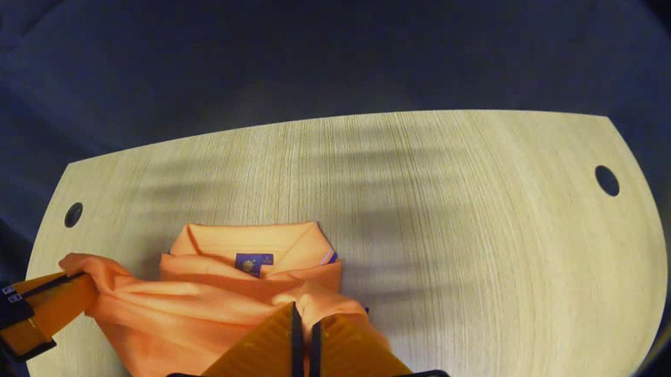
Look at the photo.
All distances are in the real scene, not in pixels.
The point at (313, 124) lies at a distance from the point at (136, 183) of about 291 millimetres.
The distance between the lens and the point at (163, 129) is 359 millimetres.
The depth of the point at (93, 182) is 359 millimetres.
The point at (462, 171) sits 306 millimetres from the camera.
Between the point at (93, 182) and the point at (194, 71), the distance is 326 millimetres.
The segment joining the point at (313, 221) and the point at (462, 171) has a length of 187 millimetres.
Measured from the camera, the point at (313, 124) is 373 millimetres away.
Of the point at (136, 183) and the point at (194, 71), the camera is closer to the point at (194, 71).
